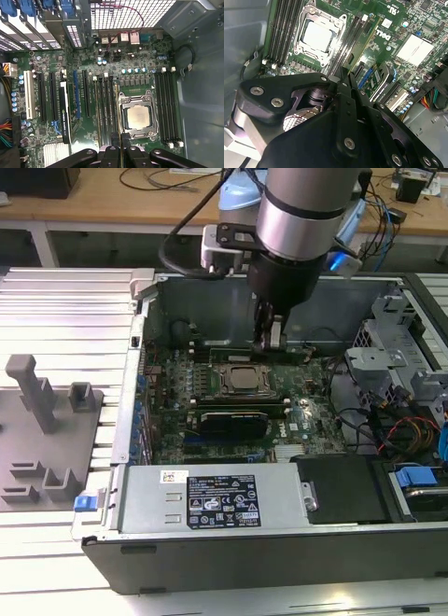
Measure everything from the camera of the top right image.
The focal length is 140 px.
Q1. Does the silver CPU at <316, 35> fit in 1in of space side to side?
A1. No.

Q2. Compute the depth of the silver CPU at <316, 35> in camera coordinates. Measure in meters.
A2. 0.239m.

